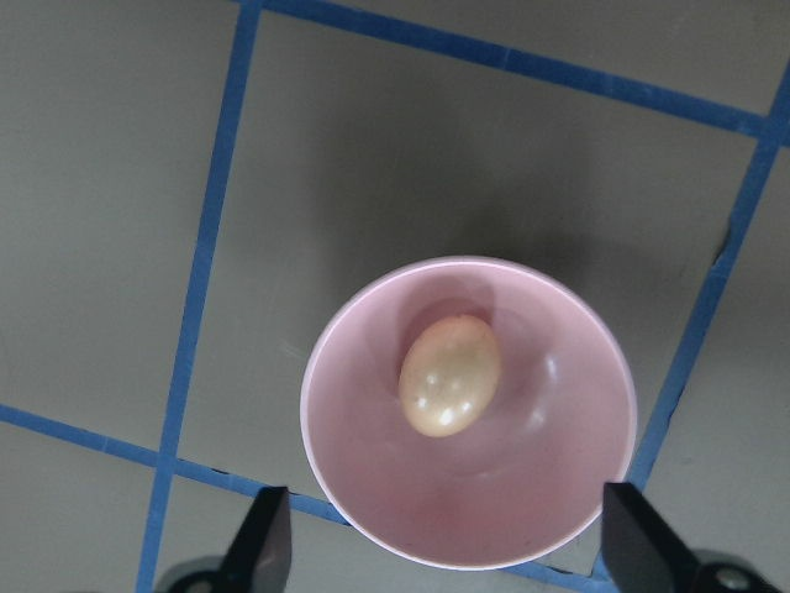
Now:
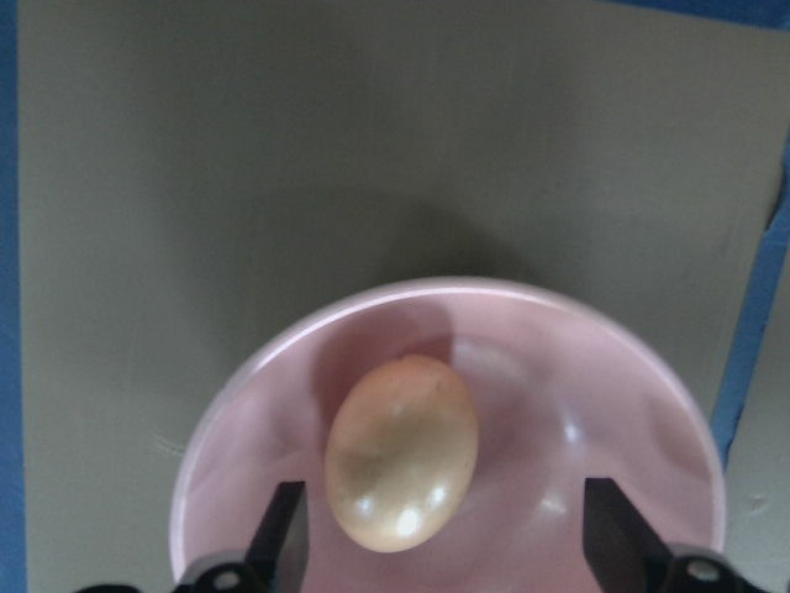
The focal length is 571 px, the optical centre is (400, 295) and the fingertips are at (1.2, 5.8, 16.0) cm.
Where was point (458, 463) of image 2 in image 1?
[484, 387]
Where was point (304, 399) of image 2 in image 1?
[390, 329]
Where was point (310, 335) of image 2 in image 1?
[398, 281]
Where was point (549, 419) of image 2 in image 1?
[544, 367]
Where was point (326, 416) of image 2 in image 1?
[404, 345]
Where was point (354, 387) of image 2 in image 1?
[425, 330]
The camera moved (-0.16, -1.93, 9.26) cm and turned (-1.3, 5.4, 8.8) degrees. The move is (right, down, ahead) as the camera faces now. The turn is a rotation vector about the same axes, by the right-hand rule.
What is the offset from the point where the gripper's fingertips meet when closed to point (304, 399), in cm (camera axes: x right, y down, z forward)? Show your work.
Match in image 1: (390, 329)
Lens distortion: small
With the camera's turn undone = (390, 329) rotated by (1.3, -5.4, -8.8) degrees = (341, 321)
Parallax in y = 321 - 399 = -78 px
Pixels from centre = 321 - 295 = 26 px
Depth = (focal length * move down - pixels from centre * move ahead) / parallax = (571 * (-1.93) - 26 * 9.26) / (-78) = (-1102.03 - 240.76) / (-78) = -1342.79 / (-78) = 17.2 cm
Right of the camera = (x - centre x) * depth / focal length = (304 - 400) * 17.2 / 571 = -2.9 cm
Down from the camera = (y - centre y) * depth / focal length = (399 - 295) * 17.2 / 571 = 3.1 cm
Offset = (right, down, depth) - fingertips = (-2.9, 3.1, 17.2) - (1.2, 5.8, 16.0) = (-4.1, -2.7, 1.2) cm
Between the fingers? no
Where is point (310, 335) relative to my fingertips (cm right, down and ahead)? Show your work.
Match in image 1: (398, 281)
Lens distortion: small
With the camera's turn undone = (398, 281) rotated by (1.3, -5.4, -8.8) degrees = (341, 273)
Parallax in y = 273 - 335 = -62 px
Pixels from centre = 273 - 295 = -22 px
Depth = (focal length * move down - pixels from centre * move ahead) / parallax = (571 * (-1.93) - (-22) * 9.26) / (-62) = (-1102.03 - (-203.72)) / (-62) = -898.31 / (-62) = 14.5 cm
Right of the camera = (x - centre x) * depth / focal length = (310 - 400) * 14.5 / 571 = -2.3 cm
Down from the camera = (y - centre y) * depth / focal length = (335 - 295) * 14.5 / 571 = 1.0 cm
Offset = (right, down, depth) - fingertips = (-2.3, 1.0, 14.5) - (1.2, 5.8, 16.0) = (-3.5, -4.8, -1.5) cm
Between the fingers? no
